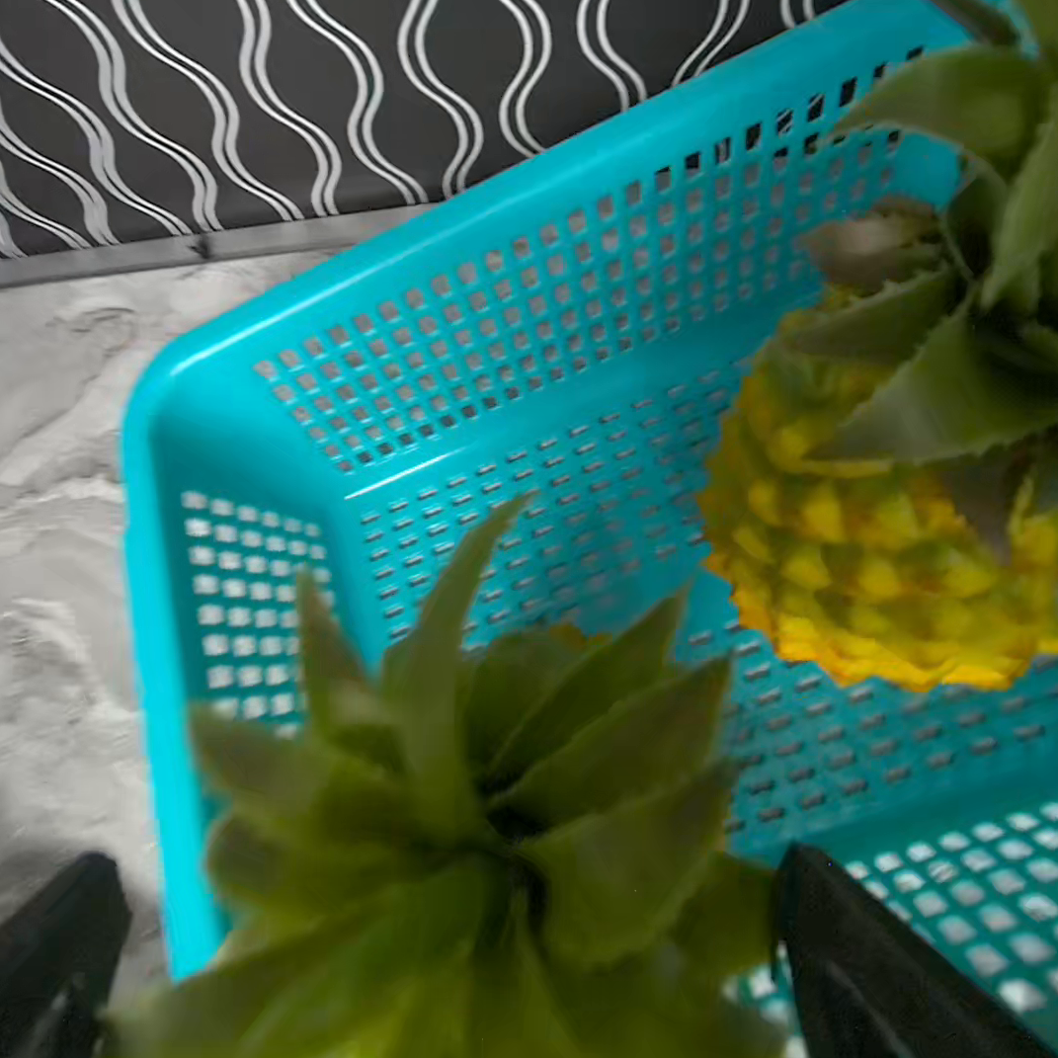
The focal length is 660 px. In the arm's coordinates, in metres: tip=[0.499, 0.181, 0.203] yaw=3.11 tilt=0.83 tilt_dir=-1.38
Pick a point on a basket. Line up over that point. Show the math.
Basket: pixel (462, 396)
Going straight down, the gripper lands at: (574, 811)
Gap right in the picture: about -0.038 m
Gap up in the picture: about 0.161 m
Picture right, in the arm's axes = (cos(yaw), sin(yaw)) = (cos(3.11), sin(3.11)) = (-1.000, 0.032)
Picture up, in the arm's axes = (-sin(yaw), cos(yaw)) = (-0.032, -1.000)
Move = gap right * picture right + gap up * picture up = -0.038 * (-1.000, 0.032) + 0.161 * (-0.032, -1.000) = (0.033, -0.162) m
Target = tip + move = (0.499, 0.181) + (0.033, -0.162) = (0.532, 0.019) m
Distance to move = sqrt(0.033^2 + (-0.162)^2) = 0.165 m
Lined up before moving (within 0.02 m)? 0.165 >= 0.02, so no
